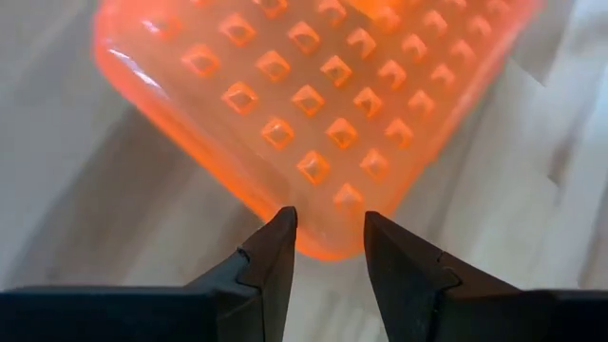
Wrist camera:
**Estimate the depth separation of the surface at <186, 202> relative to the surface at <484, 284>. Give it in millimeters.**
about 86 mm

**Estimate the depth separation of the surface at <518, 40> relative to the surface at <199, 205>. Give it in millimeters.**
about 62 mm

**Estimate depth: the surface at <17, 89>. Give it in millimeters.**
about 132 mm

